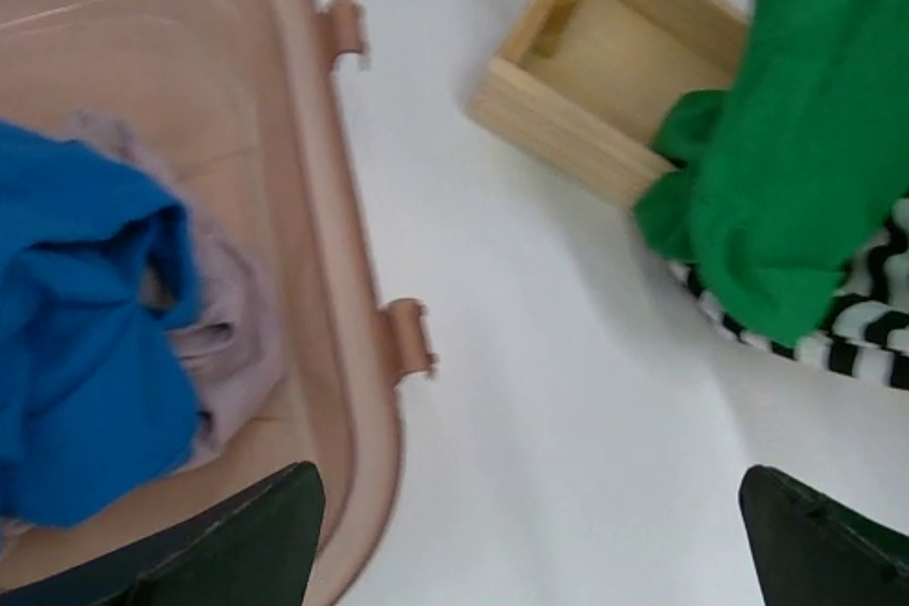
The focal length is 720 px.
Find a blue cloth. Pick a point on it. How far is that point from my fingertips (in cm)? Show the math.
Where the fingertips would meet: at (536, 475), depth ≈ 14.9 cm
Blue cloth: at (74, 395), depth ≈ 29.0 cm
Forward = object depth - fingertip depth = 29.0 - 14.9 = 14.1 cm
Right of the fingertips ≈ -19.1 cm
Down from the fingertips ≈ -1.4 cm
Straight-line distance = √(forward² + right² + down²) = √(14.1² + (-19.1)² + (-1.4)²) = 23.8 cm
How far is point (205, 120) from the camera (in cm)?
44.2
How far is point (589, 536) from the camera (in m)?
0.45
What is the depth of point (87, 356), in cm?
29.5
